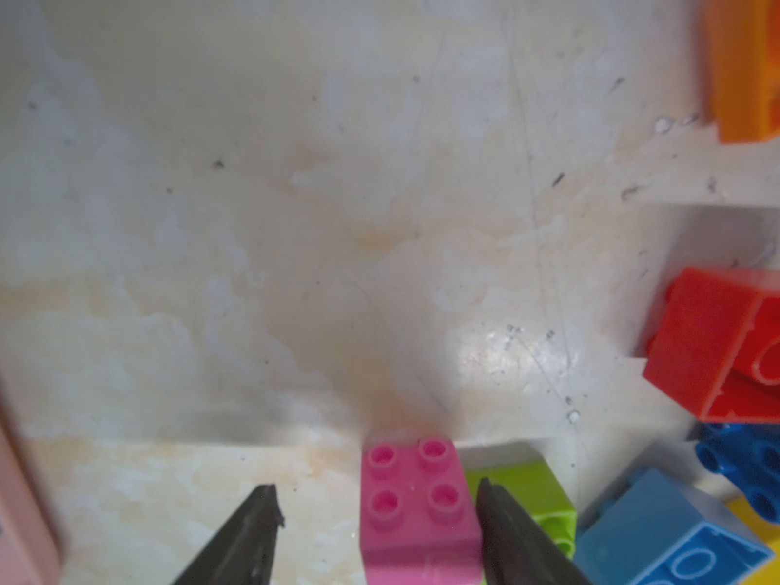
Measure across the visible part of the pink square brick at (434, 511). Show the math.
Physical size: about 3.0 cm
Opposite edges: (360, 511), (475, 511)
Size in the image = 475 - 360 = 115 px
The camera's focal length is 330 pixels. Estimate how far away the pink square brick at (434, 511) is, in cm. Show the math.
Depth = focal length * physical size / size in the image = 330 * 3.0 / 115 = 8.6 cm
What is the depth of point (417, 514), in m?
0.085
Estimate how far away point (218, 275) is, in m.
0.087
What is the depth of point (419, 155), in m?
0.077
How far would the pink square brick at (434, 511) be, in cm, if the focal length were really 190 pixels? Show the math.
Depth = focal length * physical size / size in the image = 190 * 3.0 / 115 = 5.0 cm
